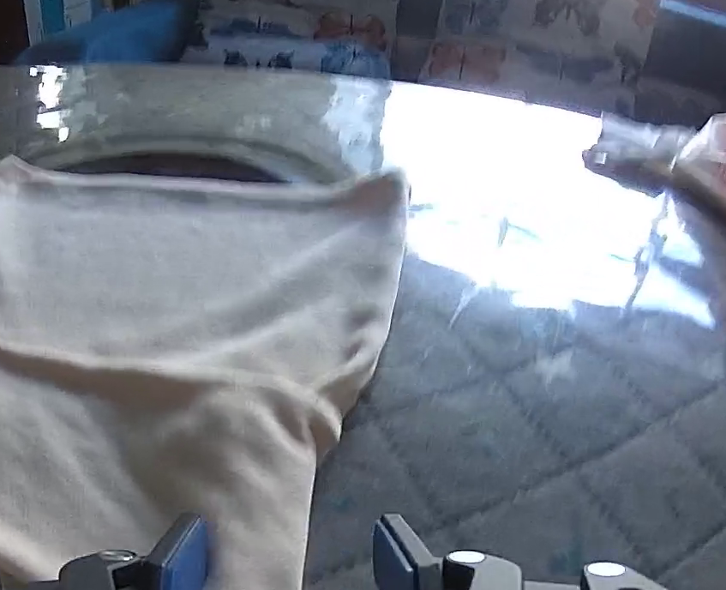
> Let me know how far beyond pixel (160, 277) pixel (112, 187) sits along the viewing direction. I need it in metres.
0.083
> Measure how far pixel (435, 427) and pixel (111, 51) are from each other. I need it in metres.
1.592
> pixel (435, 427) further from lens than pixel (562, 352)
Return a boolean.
False
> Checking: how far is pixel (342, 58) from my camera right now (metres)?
1.717
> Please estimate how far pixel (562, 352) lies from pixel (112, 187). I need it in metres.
0.290
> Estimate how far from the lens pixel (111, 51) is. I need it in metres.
1.494
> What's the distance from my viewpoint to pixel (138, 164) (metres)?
0.428
